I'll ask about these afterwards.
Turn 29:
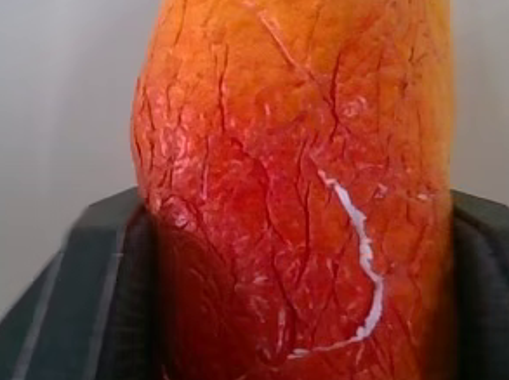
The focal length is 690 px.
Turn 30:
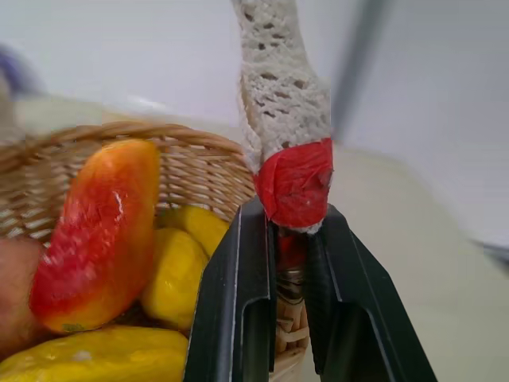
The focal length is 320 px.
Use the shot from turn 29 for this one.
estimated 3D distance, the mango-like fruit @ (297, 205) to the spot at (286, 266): 0.6 centimeters
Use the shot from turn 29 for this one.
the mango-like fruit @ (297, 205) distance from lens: 7.0 centimeters
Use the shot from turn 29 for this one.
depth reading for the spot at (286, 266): 6.9 centimeters
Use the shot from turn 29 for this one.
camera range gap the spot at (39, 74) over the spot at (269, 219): 6.3 centimeters
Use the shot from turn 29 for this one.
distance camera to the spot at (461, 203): 8.2 centimeters
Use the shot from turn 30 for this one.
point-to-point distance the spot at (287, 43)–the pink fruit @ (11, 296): 17.6 centimeters
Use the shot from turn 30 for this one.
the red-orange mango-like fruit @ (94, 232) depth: 14.9 centimeters
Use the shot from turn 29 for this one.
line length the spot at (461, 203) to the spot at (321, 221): 2.2 centimeters
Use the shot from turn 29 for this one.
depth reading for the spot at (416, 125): 7.5 centimeters
